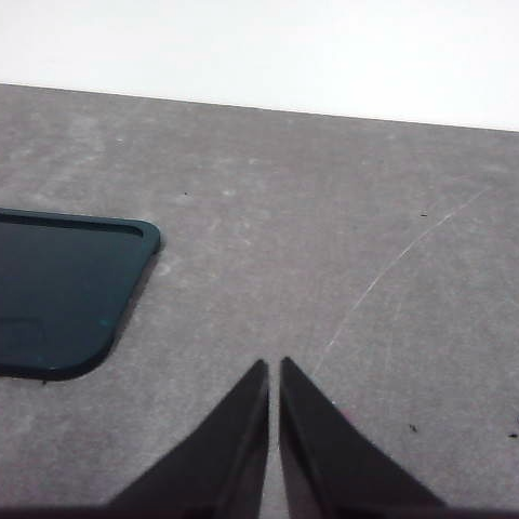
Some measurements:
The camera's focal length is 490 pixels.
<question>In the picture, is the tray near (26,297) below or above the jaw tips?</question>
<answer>above</answer>
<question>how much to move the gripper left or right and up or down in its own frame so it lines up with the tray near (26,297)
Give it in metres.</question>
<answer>left 0.155m, down 0.063m</answer>
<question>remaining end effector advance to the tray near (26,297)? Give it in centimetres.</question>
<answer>~17.6cm</answer>
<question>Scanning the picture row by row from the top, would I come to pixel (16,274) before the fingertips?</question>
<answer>yes</answer>
